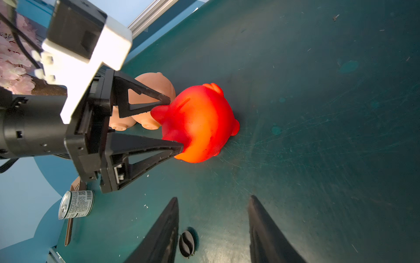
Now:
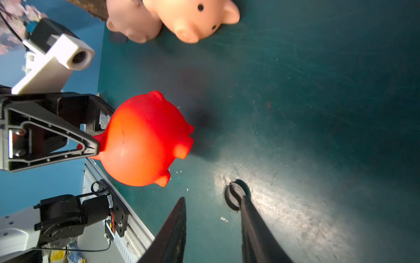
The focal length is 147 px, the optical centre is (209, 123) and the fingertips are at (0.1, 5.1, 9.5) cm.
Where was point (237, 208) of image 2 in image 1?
[189, 255]
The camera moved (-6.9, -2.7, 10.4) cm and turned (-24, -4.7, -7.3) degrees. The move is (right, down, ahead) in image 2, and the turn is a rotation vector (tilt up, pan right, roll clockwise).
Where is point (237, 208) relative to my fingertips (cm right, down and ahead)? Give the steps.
Match in image 1: (189, 255)
Lens distortion: small
Corrected for the turn = (189, 255) rotated by (24, 4.7, 7.3) degrees = (195, 168)
Parallax in x = 195 - 237 = -42 px
Pixels from centre = 195 - 209 = -14 px
Depth = (focal length * move right - pixels from centre * move ahead) / parallax = (147 * (-6.9) - (-14) * 10.4) / (-42) = (-1014.3 - (-145.6)) / (-42) = -868.7 / (-42) = 20.7 cm
Right of the camera ~ 3.9 cm
Down from the camera ~ 11.2 cm
Offset = (right, down, depth) - fingertips = (3.9, 11.2, 20.7) - (0.1, 5.1, 9.5) = (3.8, 6.1, 11.2) cm
If I closed now, would that point be between the fingertips? no
